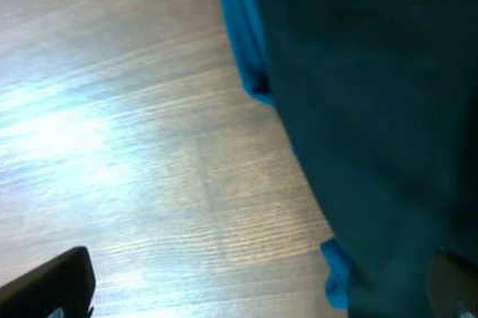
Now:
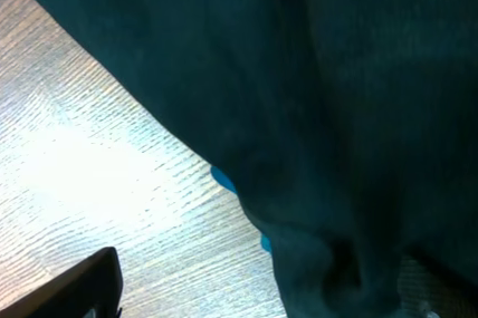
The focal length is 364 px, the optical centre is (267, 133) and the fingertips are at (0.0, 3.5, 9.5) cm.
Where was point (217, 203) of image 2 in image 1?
[300, 259]
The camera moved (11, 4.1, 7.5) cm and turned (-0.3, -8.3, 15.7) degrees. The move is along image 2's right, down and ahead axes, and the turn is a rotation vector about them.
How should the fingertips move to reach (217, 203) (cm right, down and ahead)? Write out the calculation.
Match in image 1: (300, 259)
Lens distortion: small
Corrected for the turn = (300, 259) rotated by (0.3, 8.3, -15.7) degrees = (388, 239)
Shift in x = 388 - 217 = 171 px
Pixels from centre = 388 - 267 = 121 px
Depth = (focal length * move right - pixels from centre * move ahead) / shift = (364 * 11 - 121 * 7.5) / 171 = (4004 - 907.5) / 171 = 3096.5 / 171 = 18.1 cm
Right of the camera = (x - centre x) * depth / focal length = (217 - 267) * 18.1 / 364 = -2.5 cm
Down from the camera = (y - centre y) * depth / focal length = (203 - 133) * 18.1 / 364 = 3.5 cm
From the fingertips = (right, down, depth) - fingertips = (-2.5, 3.5, 18.1) - (0.0, 3.5, 9.5) = (-2.5, 0.0, 8.6) cm
Would the fingertips close on that exact spot? no
